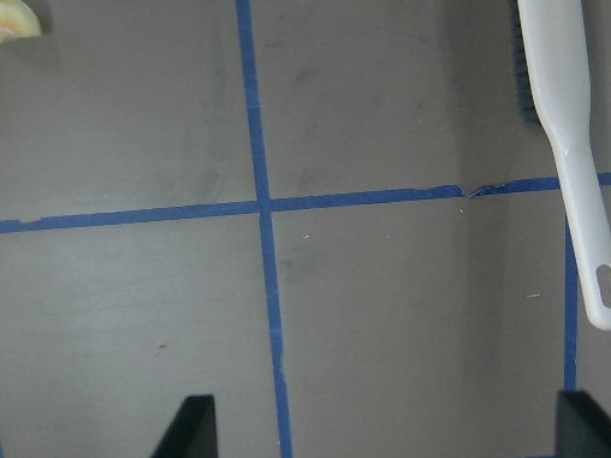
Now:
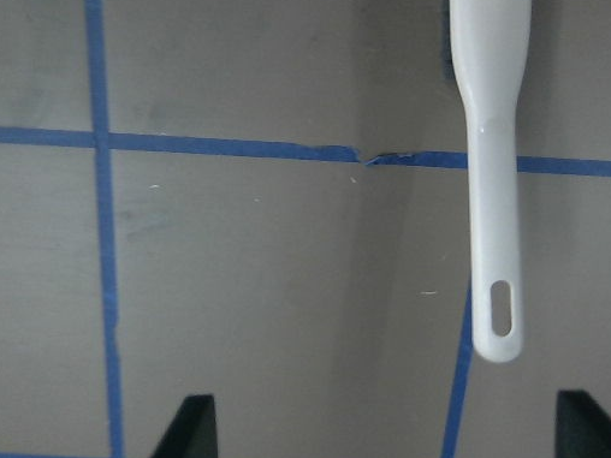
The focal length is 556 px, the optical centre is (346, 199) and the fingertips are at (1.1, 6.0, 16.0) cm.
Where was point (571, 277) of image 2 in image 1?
out of view
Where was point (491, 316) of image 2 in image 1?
[600, 293]
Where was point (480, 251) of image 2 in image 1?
[582, 244]
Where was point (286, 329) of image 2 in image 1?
[420, 341]
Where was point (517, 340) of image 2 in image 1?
out of view
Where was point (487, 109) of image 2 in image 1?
[568, 136]
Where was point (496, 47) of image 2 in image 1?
[567, 91]
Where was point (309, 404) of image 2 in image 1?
[444, 405]
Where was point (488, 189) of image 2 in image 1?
[580, 195]
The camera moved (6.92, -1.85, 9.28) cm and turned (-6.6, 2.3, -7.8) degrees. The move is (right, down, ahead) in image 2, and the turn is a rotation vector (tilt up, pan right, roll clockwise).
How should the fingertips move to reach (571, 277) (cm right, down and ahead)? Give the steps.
Same point in image 1: out of view, so can't triangulate
Depth by eye ~ 36.5 cm
Right of the camera = (x - centre x) * depth / focal length = (571 - 346) * 36.5 / 556 = 14.8 cm
Down from the camera = (y - centre y) * depth / focal length = (277 - 199) * 36.5 / 556 = 5.1 cm
From the fingertips = (right, down, depth) - fingertips = (14.8, 5.1, 36.5) - (1.1, 6.0, 16.0) = (13.7, -0.9, 20.5) cm
Would the fingertips close on that exact spot? no
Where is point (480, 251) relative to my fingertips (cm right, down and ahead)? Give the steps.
Same point in image 1: (582, 244)
Lens distortion: small
Corrected for the turn = (582, 244) rotated by (6.6, -2.3, 7.8) degrees = (551, 209)
Parallax in x = 551 - 480 = 71 px
Pixels from centre = 551 - 346 = 205 px
Depth = (focal length * move right - pixels from centre * move ahead) / parallax = (556 * 6.92 - 205 * 9.28) / 71 = (3847.52 - 1902.4) / 71 = 1945.12 / 71 = 27.4 cm
Right of the camera = (x - centre x) * depth / focal length = (480 - 346) * 27.4 / 556 = 6.6 cm
Down from the camera = (y - centre y) * depth / focal length = (251 - 199) * 27.4 / 556 = 2.6 cm
From the fingertips = (right, down, depth) - fingertips = (6.6, 2.6, 27.4) - (1.1, 6.0, 16.0) = (5.5, -3.4, 11.4) cm
Would the fingertips close on that exact spot? no
